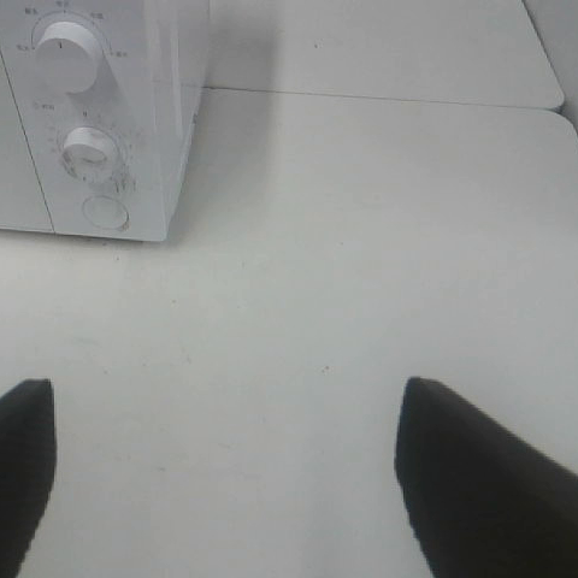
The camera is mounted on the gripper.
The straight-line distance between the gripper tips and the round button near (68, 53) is 28.7 cm.
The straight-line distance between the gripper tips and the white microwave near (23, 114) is 34.0 cm.
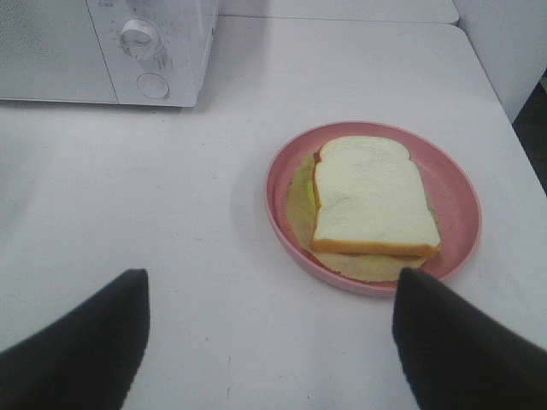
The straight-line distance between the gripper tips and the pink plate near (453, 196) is 37.8 cm.
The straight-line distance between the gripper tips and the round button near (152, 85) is 42.7 cm.
